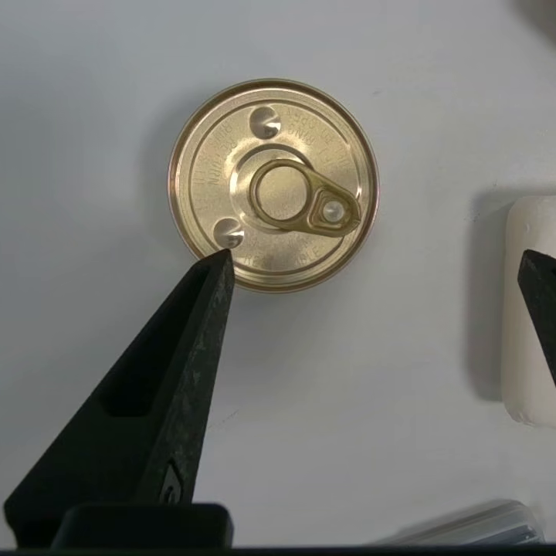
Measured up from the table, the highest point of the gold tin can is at 4 cm.
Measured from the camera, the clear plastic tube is 21 cm away.
